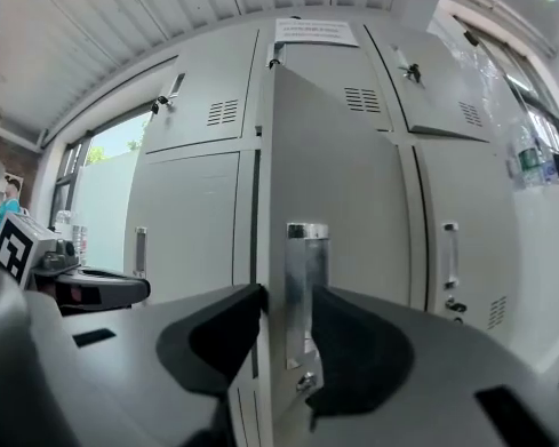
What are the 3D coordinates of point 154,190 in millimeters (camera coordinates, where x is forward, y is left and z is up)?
(324, 271, 65)

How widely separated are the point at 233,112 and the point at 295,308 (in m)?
0.365

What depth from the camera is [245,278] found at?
0.278m

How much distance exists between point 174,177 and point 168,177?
0.055 ft

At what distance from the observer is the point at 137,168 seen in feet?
1.123

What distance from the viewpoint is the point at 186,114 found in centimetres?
33.2

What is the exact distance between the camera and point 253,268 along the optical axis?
10.92 inches

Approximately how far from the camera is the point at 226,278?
0.283 m

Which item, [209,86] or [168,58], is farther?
[168,58]

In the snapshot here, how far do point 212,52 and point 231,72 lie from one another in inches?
6.35

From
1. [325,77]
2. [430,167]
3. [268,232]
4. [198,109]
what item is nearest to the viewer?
[268,232]

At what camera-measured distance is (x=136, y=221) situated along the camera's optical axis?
0.326 m

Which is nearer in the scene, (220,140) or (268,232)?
(268,232)

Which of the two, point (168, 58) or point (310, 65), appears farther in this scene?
point (168, 58)

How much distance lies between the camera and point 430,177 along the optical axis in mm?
234

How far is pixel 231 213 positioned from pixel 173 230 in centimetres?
12.8

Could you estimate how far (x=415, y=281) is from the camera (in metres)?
0.231

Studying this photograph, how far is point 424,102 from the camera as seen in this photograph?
23.2 cm

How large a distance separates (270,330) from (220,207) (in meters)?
0.232

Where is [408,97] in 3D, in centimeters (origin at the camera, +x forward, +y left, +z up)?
(24.1, -26.2, 24.6)

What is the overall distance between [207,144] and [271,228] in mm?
293

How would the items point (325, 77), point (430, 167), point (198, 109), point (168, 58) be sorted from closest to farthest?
point (430, 167)
point (325, 77)
point (198, 109)
point (168, 58)

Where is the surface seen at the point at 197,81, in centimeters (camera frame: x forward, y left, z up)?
(34.1, 22.3, 36.7)
